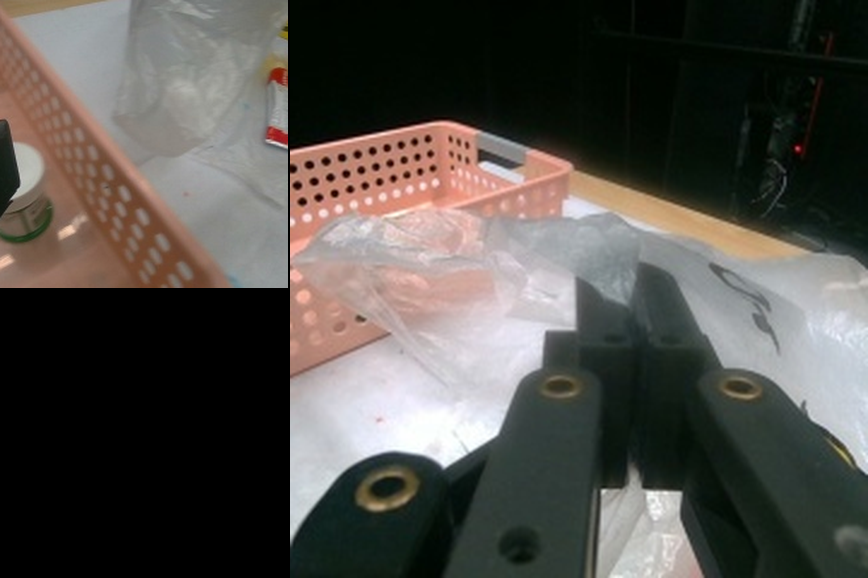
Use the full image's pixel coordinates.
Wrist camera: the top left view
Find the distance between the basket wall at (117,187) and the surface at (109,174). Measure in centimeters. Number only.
0.8

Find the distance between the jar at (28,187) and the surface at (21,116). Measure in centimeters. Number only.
12.4

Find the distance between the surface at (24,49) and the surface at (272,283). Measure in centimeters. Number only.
22.8

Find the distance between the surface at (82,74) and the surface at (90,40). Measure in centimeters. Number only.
6.7

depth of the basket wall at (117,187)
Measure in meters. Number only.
0.145

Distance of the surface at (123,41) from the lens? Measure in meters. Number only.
0.355

